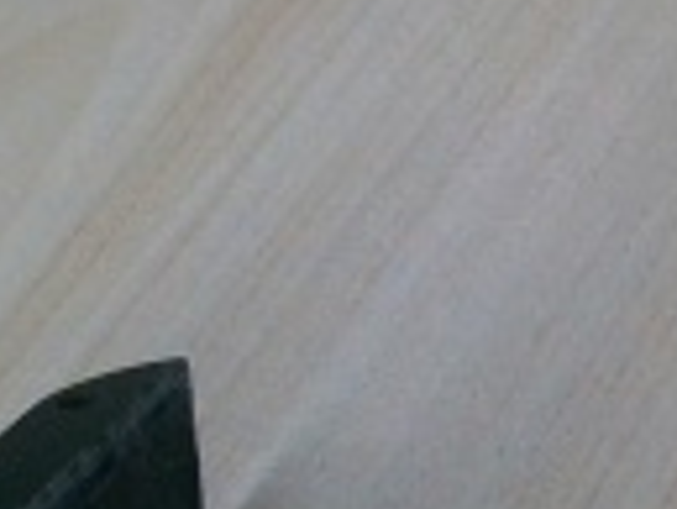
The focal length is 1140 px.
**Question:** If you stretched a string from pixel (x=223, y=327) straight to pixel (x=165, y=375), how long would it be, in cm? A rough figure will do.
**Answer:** 3 cm.

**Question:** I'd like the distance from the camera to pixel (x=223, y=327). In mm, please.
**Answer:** 121 mm.

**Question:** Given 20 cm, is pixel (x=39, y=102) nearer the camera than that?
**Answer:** Yes.

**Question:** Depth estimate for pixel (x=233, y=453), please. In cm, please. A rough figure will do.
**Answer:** 11 cm.

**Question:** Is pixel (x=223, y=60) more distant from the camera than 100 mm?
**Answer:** Yes.

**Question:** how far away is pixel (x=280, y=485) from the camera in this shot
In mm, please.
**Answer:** 111 mm.

